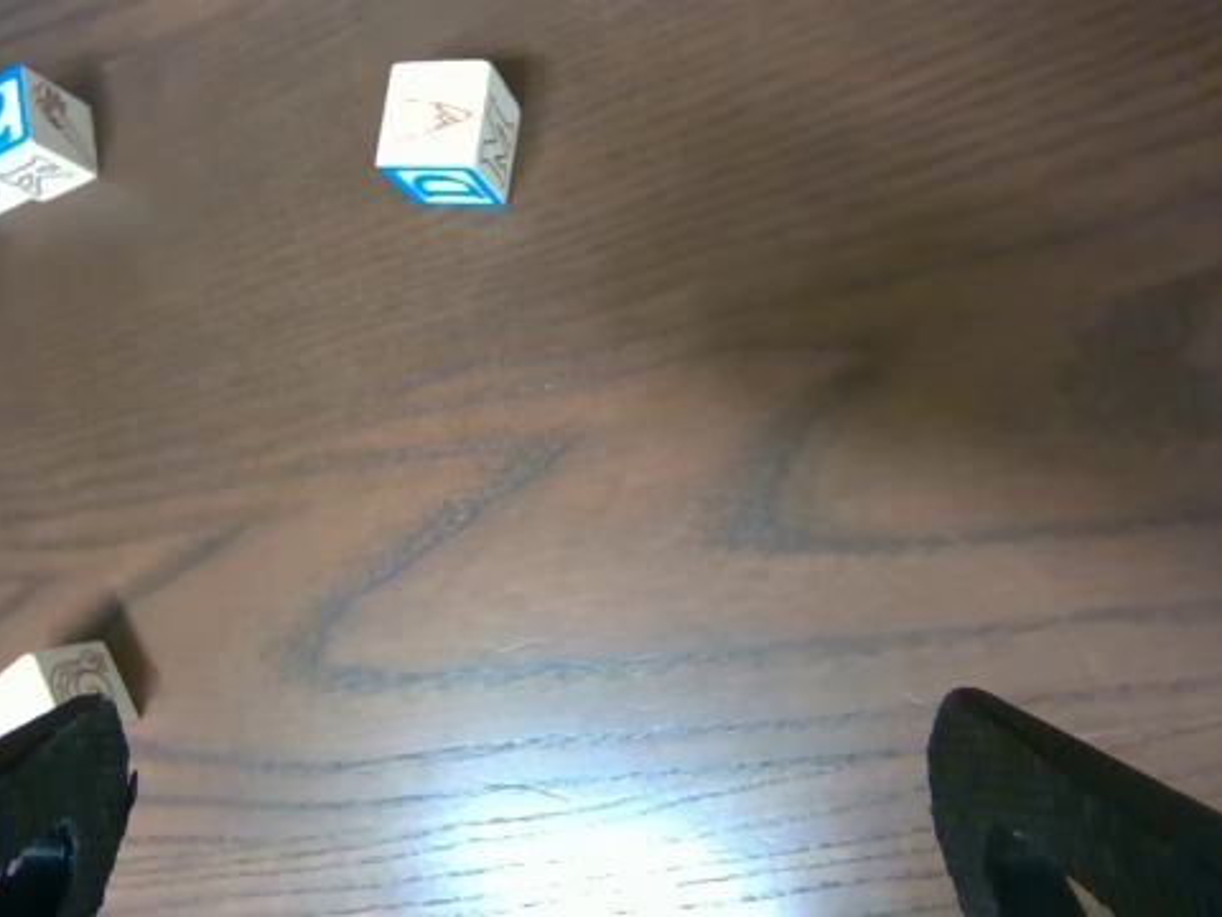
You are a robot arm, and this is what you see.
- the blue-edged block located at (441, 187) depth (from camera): 0.237 m
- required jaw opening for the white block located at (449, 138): 0.038 m
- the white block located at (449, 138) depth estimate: 0.223 m
